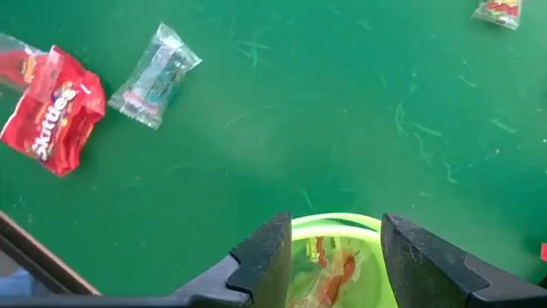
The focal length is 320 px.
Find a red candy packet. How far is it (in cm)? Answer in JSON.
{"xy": [60, 109], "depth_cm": 23.6}
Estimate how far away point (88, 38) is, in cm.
24.9
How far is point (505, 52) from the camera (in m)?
0.261
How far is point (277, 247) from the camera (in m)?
0.080
